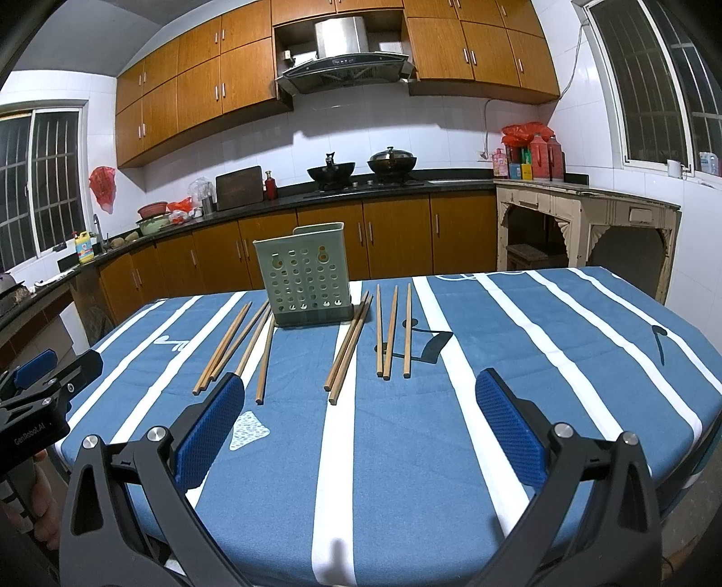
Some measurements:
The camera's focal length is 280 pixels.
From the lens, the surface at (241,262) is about 1649 millimetres away.
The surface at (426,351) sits 335 millimetres from the camera.
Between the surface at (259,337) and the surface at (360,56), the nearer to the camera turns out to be the surface at (259,337).
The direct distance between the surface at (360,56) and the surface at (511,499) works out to 1929 millimetres.
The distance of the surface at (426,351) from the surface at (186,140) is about 2460 millimetres.
